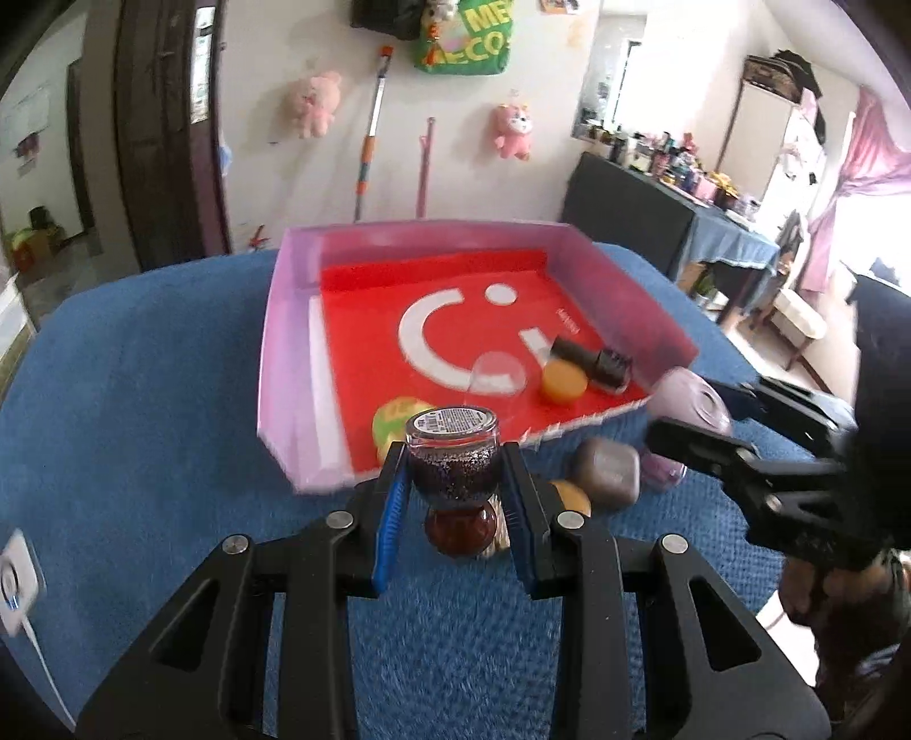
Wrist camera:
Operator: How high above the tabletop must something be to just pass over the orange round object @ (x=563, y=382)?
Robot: About 1.6 cm
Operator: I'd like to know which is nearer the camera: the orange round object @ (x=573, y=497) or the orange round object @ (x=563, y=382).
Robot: The orange round object @ (x=573, y=497)
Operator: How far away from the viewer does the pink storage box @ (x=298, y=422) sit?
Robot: About 22.3 cm
